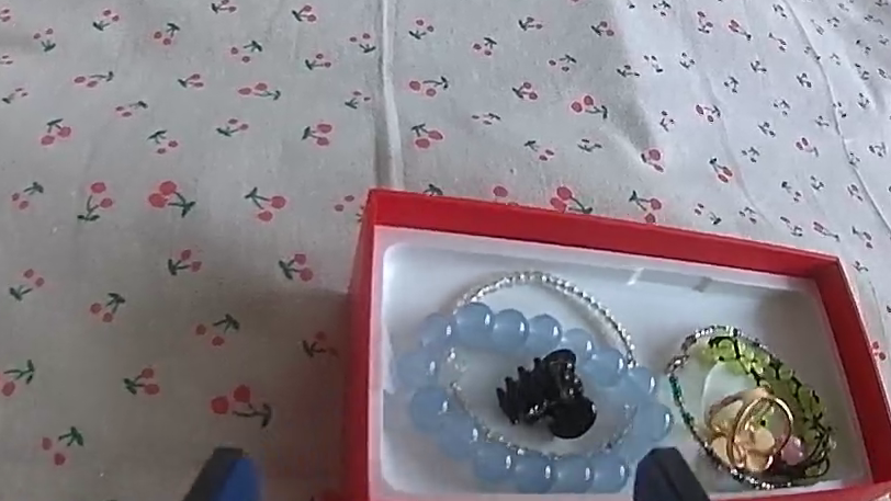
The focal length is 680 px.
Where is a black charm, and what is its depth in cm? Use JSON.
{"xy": [546, 394], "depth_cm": 17.3}
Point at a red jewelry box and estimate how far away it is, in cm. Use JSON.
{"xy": [425, 250], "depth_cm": 19.9}
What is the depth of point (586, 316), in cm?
20.7
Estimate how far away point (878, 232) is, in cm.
33.1
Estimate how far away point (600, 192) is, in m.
0.28
